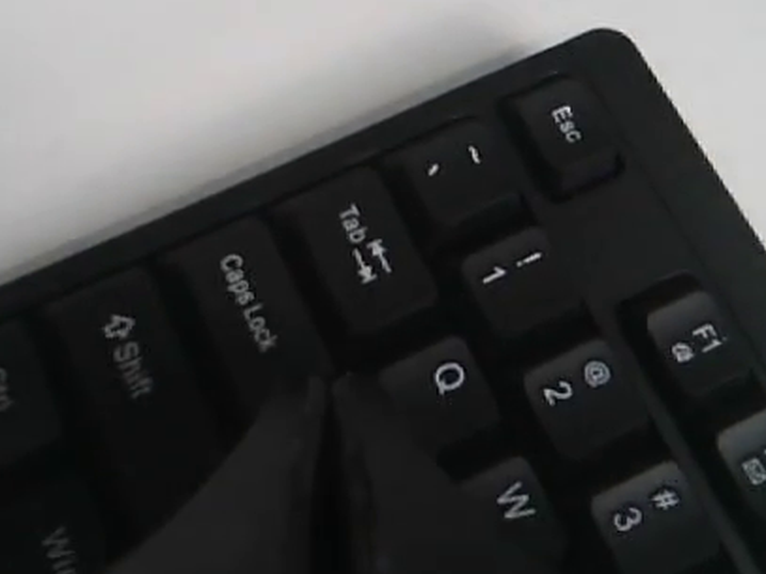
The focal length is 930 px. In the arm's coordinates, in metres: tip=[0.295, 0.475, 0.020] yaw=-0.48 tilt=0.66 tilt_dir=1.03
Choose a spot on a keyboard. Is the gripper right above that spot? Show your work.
Keyboard: at (527, 251)
Spot straight below the gripper: (313, 497)
Gap right in the picture ≈ 0.030 m
Gap up in the picture ≈ 0.035 m
Picture right, in the arm's axes = (cos(yaw), sin(yaw)) = (cos(-0.48), sin(-0.48)) = (0.887, -0.462)
Picture up, in the arm's axes = (-sin(yaw), cos(yaw)) = (0.462, 0.887)
Move = gap right * picture right + gap up * picture up = 0.030 * (0.887, -0.462) + 0.035 * (0.462, 0.887) = (0.043, 0.017) m
Goal = tip + move = (0.295, 0.475) + (0.043, 0.017) = (0.338, 0.492) m
Distance to move = sqrt(0.043^2 + 0.017^2) = 0.046 m
Lined up (within 0.02 m)? 0.046 >= 0.02, so no
